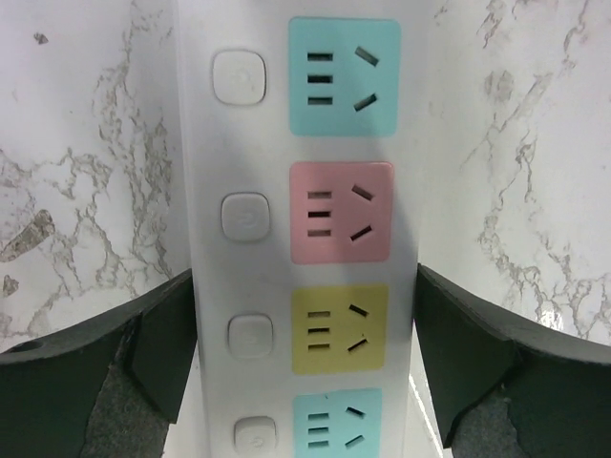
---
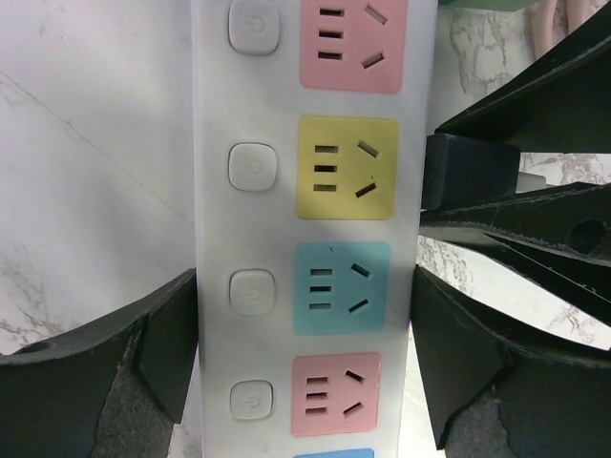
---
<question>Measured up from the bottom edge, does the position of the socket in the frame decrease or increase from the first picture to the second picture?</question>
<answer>Increase.</answer>
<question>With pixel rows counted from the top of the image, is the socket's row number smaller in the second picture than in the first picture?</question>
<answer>Yes.</answer>
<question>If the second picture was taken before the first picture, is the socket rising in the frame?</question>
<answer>No.</answer>
